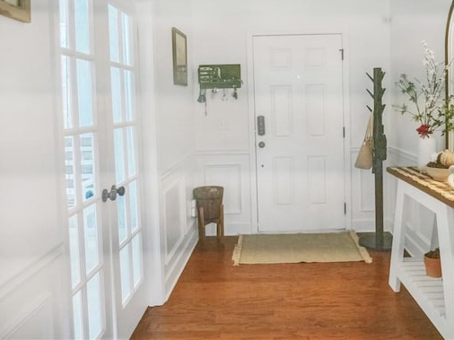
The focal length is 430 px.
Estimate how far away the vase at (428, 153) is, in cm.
242.2
